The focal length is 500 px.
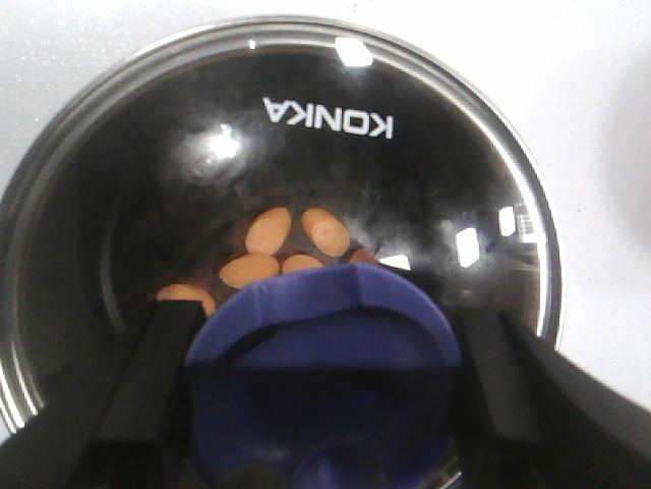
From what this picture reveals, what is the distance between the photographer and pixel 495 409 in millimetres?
75

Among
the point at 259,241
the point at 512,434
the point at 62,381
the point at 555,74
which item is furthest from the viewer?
the point at 555,74

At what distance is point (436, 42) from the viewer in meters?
0.253

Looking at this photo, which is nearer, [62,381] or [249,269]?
[62,381]

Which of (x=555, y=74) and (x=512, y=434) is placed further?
(x=555, y=74)

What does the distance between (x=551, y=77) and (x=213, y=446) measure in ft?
0.842

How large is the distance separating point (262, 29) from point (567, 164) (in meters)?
0.200

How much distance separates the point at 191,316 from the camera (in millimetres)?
89

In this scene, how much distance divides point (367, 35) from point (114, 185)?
0.093 m

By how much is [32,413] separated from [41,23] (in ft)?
0.556

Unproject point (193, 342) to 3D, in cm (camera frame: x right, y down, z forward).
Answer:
(-2.1, 1.9, 7.9)

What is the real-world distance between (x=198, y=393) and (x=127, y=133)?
10.1 cm

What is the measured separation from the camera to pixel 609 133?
0.275 meters

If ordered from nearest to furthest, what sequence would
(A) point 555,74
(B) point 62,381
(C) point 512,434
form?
(C) point 512,434
(B) point 62,381
(A) point 555,74

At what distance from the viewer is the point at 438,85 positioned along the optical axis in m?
0.140

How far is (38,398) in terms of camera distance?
0.135 m

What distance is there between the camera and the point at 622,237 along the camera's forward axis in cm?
28.2

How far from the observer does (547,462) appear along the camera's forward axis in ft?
0.232

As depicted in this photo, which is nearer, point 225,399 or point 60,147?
point 225,399

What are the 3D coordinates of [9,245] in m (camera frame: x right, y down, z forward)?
(-0.092, 0.007, 0.146)

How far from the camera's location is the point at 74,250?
0.565 ft

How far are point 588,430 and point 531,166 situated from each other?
0.311ft

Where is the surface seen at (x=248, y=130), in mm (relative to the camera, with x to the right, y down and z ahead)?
(-25, -29, 161)
